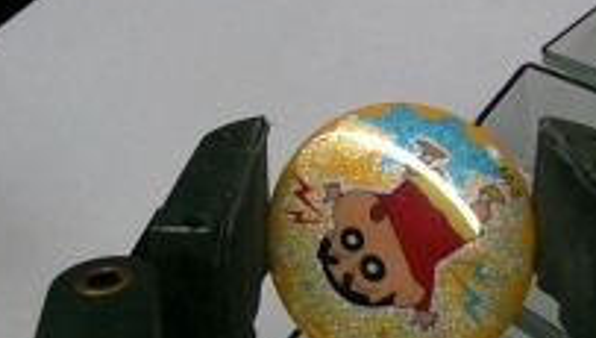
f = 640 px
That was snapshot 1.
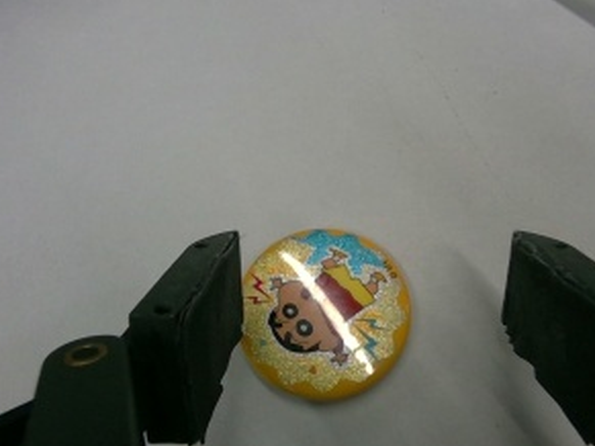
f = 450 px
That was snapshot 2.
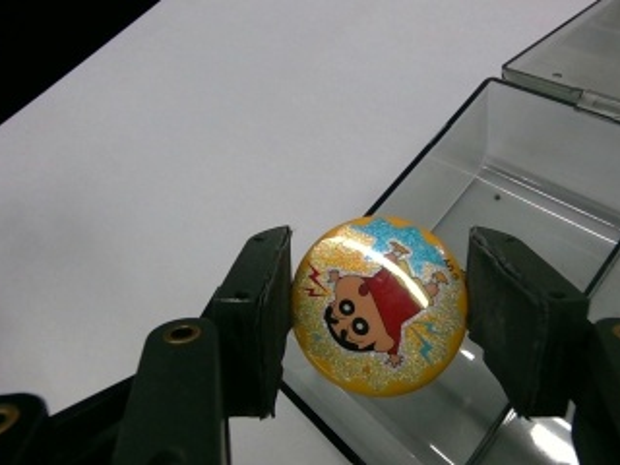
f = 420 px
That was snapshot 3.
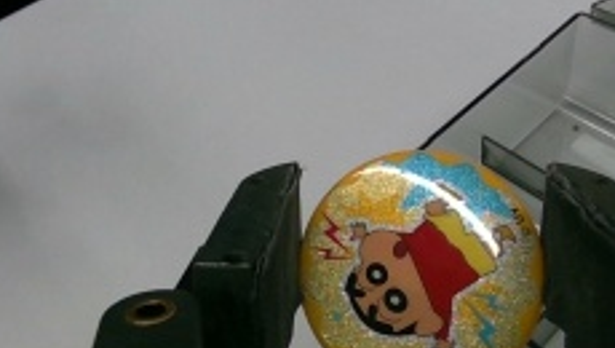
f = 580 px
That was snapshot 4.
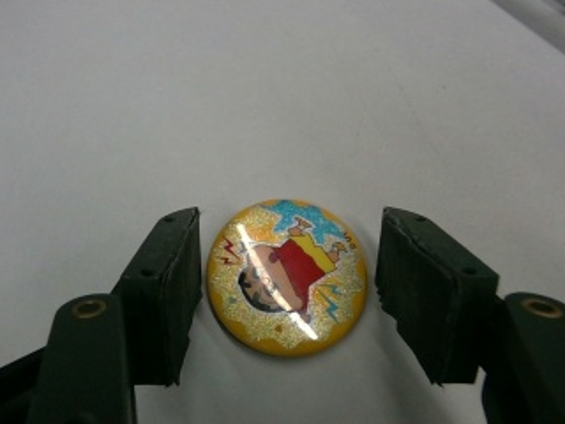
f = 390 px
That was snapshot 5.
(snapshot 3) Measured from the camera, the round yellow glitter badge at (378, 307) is 9 cm away.
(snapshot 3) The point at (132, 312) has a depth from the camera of 20 cm.
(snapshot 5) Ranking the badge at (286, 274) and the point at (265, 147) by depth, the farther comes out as the point at (265, 147).
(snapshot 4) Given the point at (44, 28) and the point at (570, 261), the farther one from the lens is the point at (44, 28).
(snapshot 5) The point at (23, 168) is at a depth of 12 cm.
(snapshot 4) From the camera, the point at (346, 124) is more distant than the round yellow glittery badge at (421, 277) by 18 cm.
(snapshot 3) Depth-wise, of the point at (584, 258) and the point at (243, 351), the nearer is the point at (243, 351).
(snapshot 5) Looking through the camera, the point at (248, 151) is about 13 cm away.
